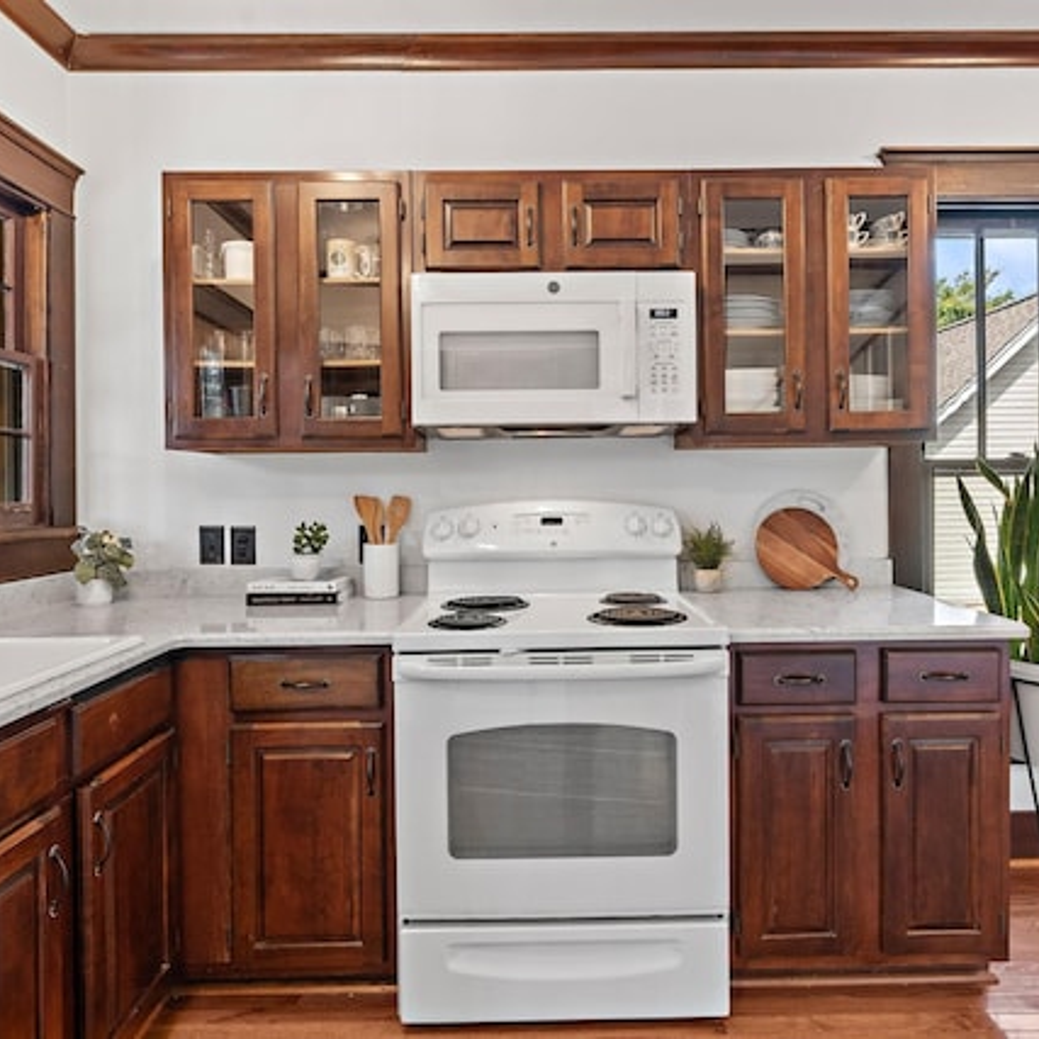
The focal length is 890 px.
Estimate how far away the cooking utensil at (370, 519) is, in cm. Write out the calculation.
Edges: (367, 494), (370, 543)
Physical size: about 14.8 cm
Apparent size = sqrt((370 - 367)^2 + (543 - 494)^2) = 49 px
Depth = focal length * physical size / apparent size = 890 * 14.8 / 49 = 268.8 cm
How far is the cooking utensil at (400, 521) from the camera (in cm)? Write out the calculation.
Edges: (403, 494), (393, 542)
Physical size: about 14.9 cm
Apparent size = sqrt((403 - 393)^2 + (542 - 494)^2) = 49 px
Depth = focal length * physical size / apparent size = 890 * 14.9 / 49 = 270.6 cm
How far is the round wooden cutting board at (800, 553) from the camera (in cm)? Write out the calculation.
Edges: (758, 525), (858, 586)
Physical size: about 36.1 cm
Apparent size = sqrt((858 - 758)^2 + (586 - 525)^2) = 117 px
Depth = focal length * physical size / apparent size = 890 * 36.1 / 117 = 274.6 cm
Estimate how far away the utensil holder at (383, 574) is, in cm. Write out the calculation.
Edges: (381, 543), (381, 600)
Physical size: about 16.9 cm
Apparent size = 600 - 543 = 57 px
Depth = focal length * physical size / apparent size = 890 * 16.9 / 57 = 263.9 cm
